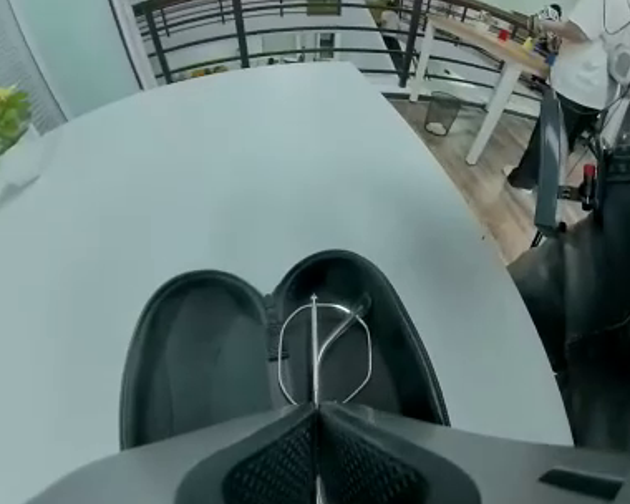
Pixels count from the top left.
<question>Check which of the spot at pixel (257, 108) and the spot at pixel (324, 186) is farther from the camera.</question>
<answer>The spot at pixel (257, 108)</answer>
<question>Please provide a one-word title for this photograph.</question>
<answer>Eyeglasses</answer>
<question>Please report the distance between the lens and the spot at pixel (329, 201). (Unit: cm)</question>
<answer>19.7 cm</answer>
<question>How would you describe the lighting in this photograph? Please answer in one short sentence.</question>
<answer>The scene is brightly and fairly evenly lit.</answer>
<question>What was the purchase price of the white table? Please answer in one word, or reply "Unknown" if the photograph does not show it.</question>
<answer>Unknown</answer>
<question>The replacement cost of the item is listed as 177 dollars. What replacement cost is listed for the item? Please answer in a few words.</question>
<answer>177 dollars</answer>
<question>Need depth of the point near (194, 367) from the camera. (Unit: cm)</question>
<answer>11.8 cm</answer>
